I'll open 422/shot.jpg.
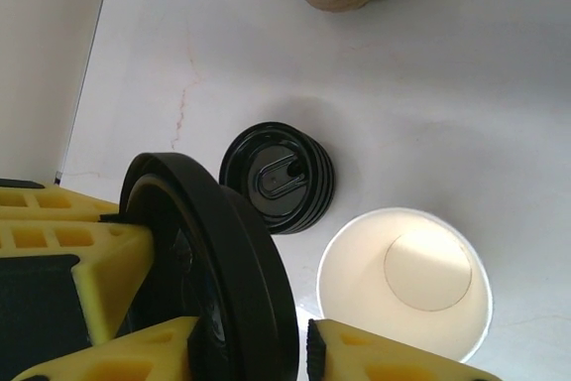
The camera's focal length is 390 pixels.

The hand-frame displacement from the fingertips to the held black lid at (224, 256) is 7 mm to the left, 27 mm up and 5 mm back.
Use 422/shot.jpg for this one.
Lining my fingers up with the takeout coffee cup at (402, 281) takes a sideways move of 114 mm to the right.
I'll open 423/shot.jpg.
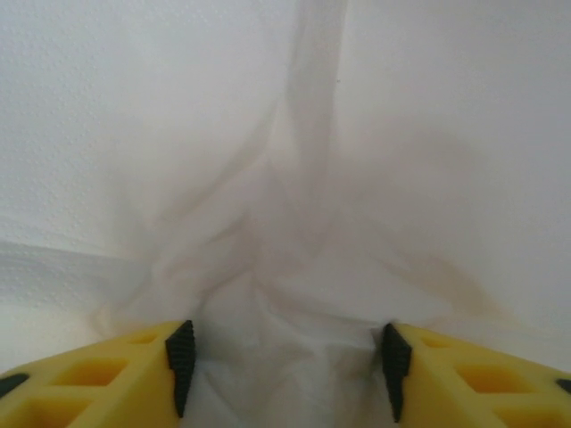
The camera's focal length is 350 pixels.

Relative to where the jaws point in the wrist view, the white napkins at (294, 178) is 39 mm up.
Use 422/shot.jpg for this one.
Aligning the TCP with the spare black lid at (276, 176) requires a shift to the right.
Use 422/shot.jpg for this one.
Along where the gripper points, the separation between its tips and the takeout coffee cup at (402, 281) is 171 mm.
